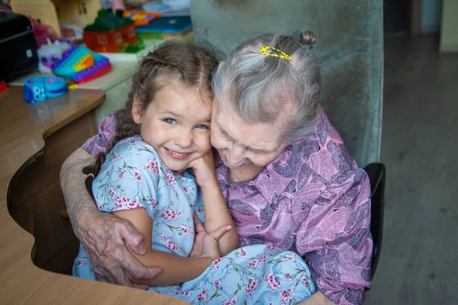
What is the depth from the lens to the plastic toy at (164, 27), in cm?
269.3
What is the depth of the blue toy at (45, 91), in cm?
208.0
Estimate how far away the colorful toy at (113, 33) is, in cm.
260.5
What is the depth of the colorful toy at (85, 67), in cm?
224.6
